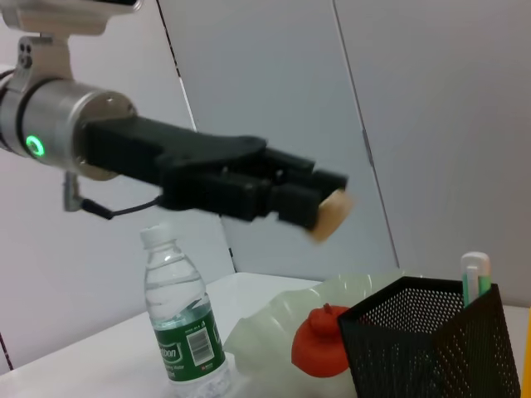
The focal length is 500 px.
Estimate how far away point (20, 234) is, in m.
0.794
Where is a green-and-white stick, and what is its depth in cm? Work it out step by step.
Position in the image: (473, 279)
Opposite edges: (474, 252), (478, 297)
Size in the image = sqrt((478 - 474)**2 + (297 - 252)**2) = 45 px
Actual size ~ 2.7 cm
Distance = focal length * actual size / size in the image = 500 * 2.7 / 45 = 30.0 cm
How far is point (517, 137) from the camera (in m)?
0.477
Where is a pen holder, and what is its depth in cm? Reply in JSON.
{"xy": [427, 340], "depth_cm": 26.7}
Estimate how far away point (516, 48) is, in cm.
45.4
